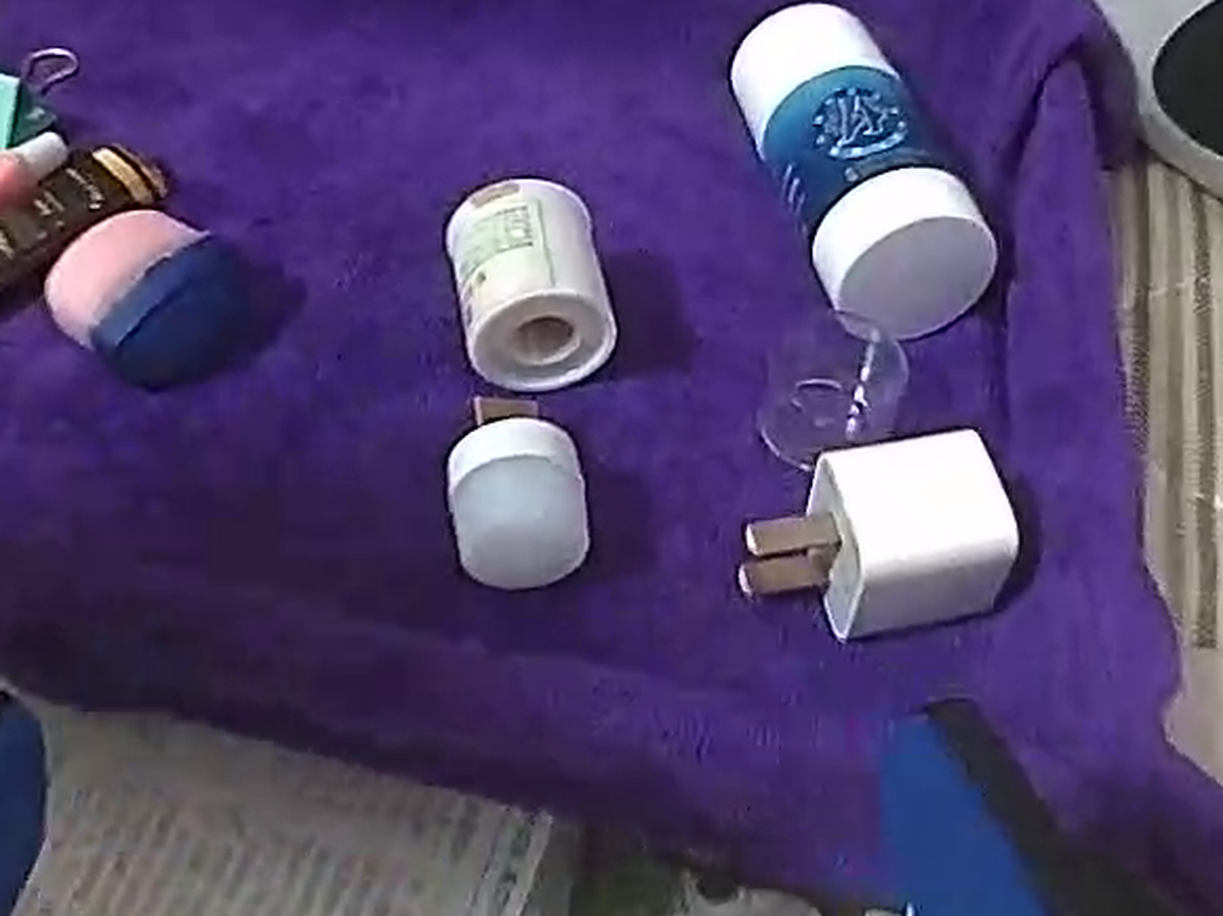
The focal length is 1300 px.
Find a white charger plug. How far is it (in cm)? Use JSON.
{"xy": [908, 533], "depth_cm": 19.9}
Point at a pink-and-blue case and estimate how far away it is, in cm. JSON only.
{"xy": [146, 283], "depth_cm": 25.6}
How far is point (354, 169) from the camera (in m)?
0.305
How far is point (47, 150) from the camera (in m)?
0.306
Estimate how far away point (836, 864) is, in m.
0.184
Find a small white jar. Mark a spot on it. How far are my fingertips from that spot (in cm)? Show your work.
Where the fingertips would meet: at (480, 722), depth ≈ 12.9 cm
Small white jar: at (533, 283), depth ≈ 23.9 cm
Forward = object depth - fingertip depth = 23.9 - 12.9 = 11.0 cm
Right of the fingertips ≈ 1.1 cm
Down from the fingertips ≈ -5.2 cm
Total distance = √(forward² + right² + down²) = √(11.0² + 1.1² + (-5.2)²) = 12.2 cm
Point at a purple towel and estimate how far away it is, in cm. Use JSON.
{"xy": [276, 32], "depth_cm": 34.0}
